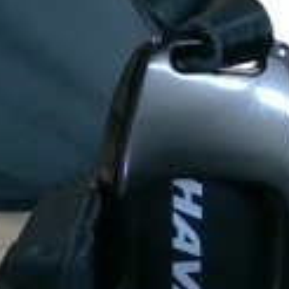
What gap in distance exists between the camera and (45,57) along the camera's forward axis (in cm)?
26.1

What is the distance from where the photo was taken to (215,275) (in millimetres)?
91

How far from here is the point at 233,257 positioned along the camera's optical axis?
0.297ft

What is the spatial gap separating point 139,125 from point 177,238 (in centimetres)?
2.1

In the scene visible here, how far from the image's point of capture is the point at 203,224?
0.09 meters

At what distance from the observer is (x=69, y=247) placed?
0.07 metres

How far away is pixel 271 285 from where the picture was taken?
9.0 centimetres

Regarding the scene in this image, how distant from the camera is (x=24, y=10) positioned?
0.26 metres

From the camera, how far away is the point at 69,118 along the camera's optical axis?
26.2 cm

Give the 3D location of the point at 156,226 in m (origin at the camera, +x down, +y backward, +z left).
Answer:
(0.015, -0.091, -0.002)

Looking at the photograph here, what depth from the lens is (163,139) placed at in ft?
0.29

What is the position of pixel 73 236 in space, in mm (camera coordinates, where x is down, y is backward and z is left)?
(14, -79, 11)

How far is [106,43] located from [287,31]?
92 millimetres

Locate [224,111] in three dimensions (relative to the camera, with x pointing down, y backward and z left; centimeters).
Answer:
(-0.6, -8.8, -1.4)

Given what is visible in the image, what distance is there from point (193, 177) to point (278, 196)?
15 millimetres
